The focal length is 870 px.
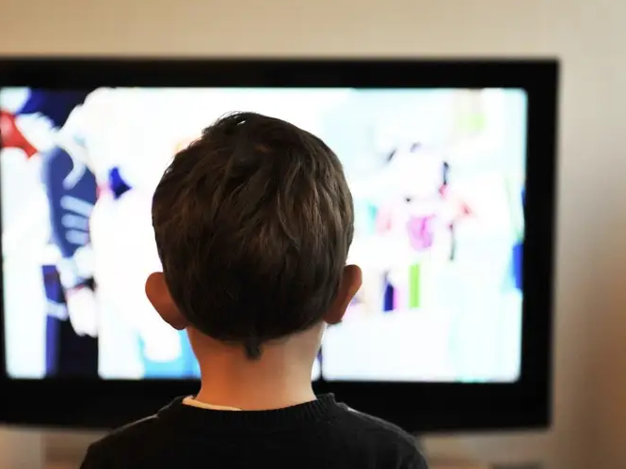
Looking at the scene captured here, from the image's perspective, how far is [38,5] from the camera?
1.61 meters

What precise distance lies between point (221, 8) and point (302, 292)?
3.22 feet

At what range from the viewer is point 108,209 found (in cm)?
140

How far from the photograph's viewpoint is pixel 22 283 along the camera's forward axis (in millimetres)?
1422

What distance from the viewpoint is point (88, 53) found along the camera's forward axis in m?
1.62

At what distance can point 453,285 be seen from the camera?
144 centimetres

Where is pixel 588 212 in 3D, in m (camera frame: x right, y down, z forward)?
(0.54, -0.04, 1.71)

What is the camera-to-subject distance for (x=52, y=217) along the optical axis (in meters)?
1.41

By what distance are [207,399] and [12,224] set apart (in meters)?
0.75

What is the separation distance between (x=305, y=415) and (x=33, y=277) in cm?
79

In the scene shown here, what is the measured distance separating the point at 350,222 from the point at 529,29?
1.01 m

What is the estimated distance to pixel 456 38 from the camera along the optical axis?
167 centimetres

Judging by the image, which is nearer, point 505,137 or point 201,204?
point 201,204

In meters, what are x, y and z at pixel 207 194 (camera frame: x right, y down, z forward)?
(-0.09, -0.04, 0.76)

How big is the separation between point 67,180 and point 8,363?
0.33 metres

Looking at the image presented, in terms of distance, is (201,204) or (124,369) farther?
(124,369)

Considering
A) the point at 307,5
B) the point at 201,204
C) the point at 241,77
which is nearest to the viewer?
the point at 201,204

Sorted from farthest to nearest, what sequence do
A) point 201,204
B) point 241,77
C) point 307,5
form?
1. point 307,5
2. point 241,77
3. point 201,204

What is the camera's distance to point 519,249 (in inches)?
56.9

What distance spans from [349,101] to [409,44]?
326 millimetres

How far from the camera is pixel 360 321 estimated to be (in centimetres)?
145

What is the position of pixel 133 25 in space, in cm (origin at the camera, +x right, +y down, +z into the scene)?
(-34, -39, 162)
